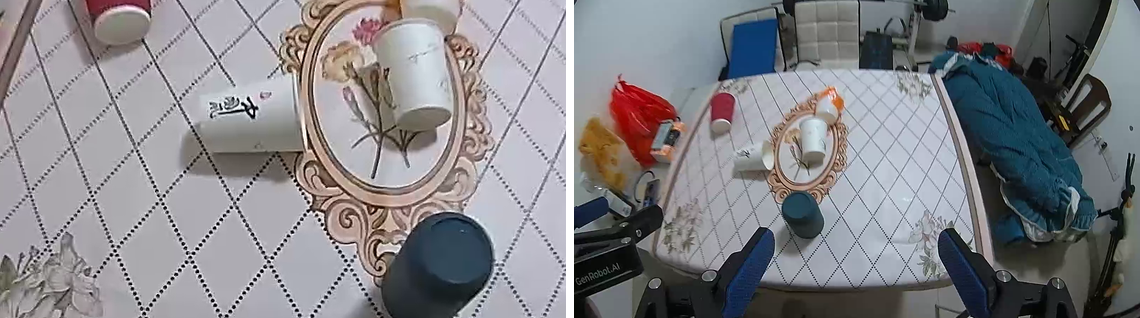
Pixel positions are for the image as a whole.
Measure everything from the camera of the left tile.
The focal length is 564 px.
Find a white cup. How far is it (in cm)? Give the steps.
Location: (247, 121)
Edges: (191, 124), (298, 111)
Size in the image = √((298 − 191)² + (124 − 111)²) = 108 px
True size ≈ 9.4 cm
Depth = focal length × true size ÷ size in the image = 564 × 9.4 ÷ 108 = 49.1 cm
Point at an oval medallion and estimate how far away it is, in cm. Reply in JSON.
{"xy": [384, 115], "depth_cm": 53.2}
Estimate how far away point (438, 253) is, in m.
0.358
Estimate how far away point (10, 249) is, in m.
0.491
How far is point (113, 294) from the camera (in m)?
0.467
